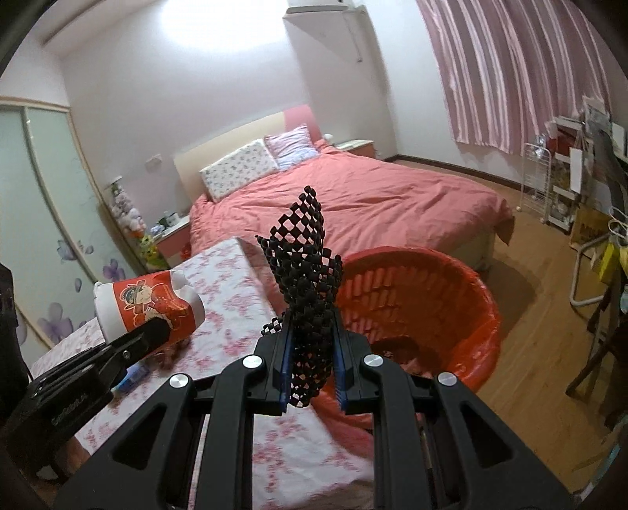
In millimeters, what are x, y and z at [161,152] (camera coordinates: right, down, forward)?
(-1453, -981, 1804)

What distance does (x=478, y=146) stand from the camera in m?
1.810

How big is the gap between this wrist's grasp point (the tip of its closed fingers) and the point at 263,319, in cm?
21.4

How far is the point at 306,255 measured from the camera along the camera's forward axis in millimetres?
91

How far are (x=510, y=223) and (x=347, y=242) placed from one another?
33.43 inches

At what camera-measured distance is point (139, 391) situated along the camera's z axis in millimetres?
250

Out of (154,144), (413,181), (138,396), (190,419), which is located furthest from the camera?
(154,144)

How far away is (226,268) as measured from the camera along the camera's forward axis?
1.539 feet

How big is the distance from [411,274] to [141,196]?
246.0cm

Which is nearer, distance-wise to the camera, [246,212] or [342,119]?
[246,212]

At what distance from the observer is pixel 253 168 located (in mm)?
2017

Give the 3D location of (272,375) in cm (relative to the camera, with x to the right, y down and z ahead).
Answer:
(-1.4, 3.9, 7.1)

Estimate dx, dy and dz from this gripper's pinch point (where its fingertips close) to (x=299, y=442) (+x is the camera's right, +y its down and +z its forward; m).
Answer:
(-0.015, 0.135, 0.042)

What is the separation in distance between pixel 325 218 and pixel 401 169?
657mm

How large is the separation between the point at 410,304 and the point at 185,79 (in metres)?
2.543

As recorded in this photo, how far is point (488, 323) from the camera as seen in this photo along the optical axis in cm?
20.5

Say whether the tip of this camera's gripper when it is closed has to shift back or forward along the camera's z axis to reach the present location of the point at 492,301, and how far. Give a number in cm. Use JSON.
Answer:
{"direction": "forward", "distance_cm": 9.5}

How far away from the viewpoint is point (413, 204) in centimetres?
95.2

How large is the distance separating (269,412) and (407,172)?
4.800 ft

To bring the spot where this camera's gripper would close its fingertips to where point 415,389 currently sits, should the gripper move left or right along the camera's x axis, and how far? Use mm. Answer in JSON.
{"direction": "right", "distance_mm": 29}

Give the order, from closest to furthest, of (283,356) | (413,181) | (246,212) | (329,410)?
(283,356), (329,410), (413,181), (246,212)

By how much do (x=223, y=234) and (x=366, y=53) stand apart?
9.074 ft

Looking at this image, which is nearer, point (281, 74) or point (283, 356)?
point (283, 356)

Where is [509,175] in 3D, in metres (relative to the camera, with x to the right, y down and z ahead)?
(1.848, -0.751, 1.638)

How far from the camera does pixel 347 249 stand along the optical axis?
83.0 centimetres

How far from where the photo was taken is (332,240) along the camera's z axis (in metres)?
0.941

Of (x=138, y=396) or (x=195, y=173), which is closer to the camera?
(x=138, y=396)
